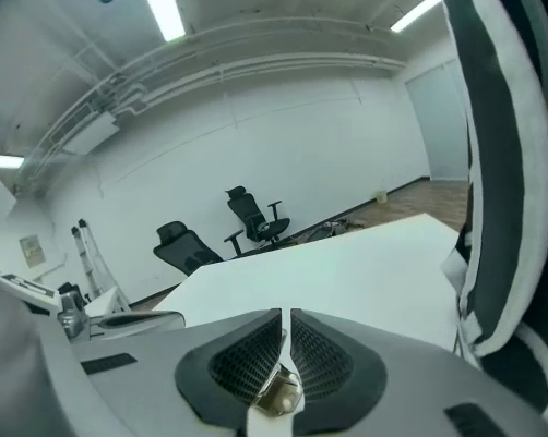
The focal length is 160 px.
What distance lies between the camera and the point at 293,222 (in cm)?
275.6

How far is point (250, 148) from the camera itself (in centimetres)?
246.7

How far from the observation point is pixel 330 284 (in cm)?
32.2

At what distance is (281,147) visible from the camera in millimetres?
2545

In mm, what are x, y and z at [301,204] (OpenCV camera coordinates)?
(466, -240, 2737)

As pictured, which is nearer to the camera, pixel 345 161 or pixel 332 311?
pixel 332 311

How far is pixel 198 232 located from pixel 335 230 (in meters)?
2.072

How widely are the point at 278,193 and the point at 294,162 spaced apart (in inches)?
22.22

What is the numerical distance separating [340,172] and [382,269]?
2.827m

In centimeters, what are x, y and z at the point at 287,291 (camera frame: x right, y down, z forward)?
(3.0, 16.9, 35.9)

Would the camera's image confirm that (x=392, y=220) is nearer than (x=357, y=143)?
Yes

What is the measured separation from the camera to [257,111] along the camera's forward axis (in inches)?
94.54

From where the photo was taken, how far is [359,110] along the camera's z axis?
8.803 ft

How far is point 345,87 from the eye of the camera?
2585mm

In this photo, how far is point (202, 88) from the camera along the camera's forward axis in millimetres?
2185

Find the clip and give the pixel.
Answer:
[278,393]

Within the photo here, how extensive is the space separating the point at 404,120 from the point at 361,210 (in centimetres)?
252.8

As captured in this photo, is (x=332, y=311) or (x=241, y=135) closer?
(x=332, y=311)
